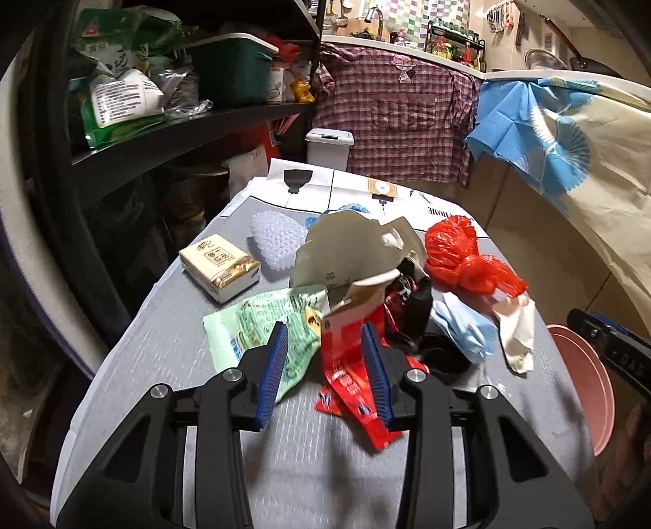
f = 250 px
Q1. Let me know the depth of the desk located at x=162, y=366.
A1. The desk located at x=162, y=366 sits about 15.6 cm away.

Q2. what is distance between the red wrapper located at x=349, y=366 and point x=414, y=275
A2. The distance is about 8.6 cm.

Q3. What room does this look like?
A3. A kitchen

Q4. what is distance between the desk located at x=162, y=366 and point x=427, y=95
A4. Estimated: 128.1 cm.

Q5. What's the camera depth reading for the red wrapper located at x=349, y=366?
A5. The red wrapper located at x=349, y=366 sits about 17.3 cm away.

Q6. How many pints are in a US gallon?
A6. 8 pints

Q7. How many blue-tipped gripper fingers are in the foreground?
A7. There are two blue-tipped fingers in the foreground.

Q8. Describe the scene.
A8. A black gripper reaches toward a grey-covered table scattered with wrappers, crumpled bags and other small items. A dark shelf stands on the left, and a counter with hanging cloths and utensils is in the background. A pink basin sits to the right of the table.

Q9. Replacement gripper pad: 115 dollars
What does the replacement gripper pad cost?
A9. 115 dollars

